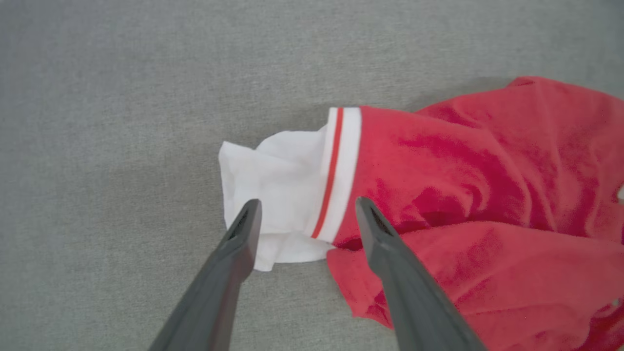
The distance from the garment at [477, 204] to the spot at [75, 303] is 11.6 inches.
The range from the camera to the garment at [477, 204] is 6.1 inches.
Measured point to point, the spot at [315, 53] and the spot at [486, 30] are 6.1 inches apart.
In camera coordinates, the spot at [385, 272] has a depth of 2.9 inches.
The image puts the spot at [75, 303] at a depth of 6.5 inches.
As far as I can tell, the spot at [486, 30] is 8.1 inches from the camera.
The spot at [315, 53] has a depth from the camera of 7.7 inches.
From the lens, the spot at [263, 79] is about 7.6 inches away.
